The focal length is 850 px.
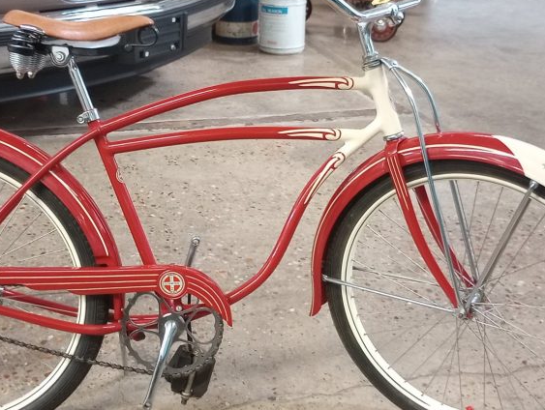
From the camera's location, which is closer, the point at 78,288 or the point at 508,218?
the point at 78,288

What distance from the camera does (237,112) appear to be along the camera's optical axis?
463cm

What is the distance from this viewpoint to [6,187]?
222 cm

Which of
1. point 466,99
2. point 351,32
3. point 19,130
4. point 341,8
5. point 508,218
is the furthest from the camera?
point 351,32

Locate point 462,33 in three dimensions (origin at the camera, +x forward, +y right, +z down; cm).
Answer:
(679, 149, -135)

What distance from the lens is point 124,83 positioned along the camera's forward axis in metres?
5.09

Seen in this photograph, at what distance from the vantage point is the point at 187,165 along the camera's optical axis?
3.93m

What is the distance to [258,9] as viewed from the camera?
5932 mm

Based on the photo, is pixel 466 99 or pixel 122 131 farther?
pixel 466 99

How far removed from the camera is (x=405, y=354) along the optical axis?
2.65 meters

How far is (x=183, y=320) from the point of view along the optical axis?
84.4 inches

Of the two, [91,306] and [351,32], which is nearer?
[91,306]

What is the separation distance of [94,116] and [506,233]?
40.9 inches

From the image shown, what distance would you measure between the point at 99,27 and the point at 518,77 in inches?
165

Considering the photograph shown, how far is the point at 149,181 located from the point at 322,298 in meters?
1.67

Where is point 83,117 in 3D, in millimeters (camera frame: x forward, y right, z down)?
(2017, -449, -208)

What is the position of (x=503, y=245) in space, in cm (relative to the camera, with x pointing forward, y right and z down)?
(212, 57, 10)

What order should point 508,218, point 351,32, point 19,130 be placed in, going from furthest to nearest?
1. point 351,32
2. point 19,130
3. point 508,218

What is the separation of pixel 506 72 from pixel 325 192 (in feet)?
8.10

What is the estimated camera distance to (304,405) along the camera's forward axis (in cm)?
241

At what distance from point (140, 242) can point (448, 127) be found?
9.19 feet

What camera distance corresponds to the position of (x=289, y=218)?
215cm

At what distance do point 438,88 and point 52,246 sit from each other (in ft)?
9.81
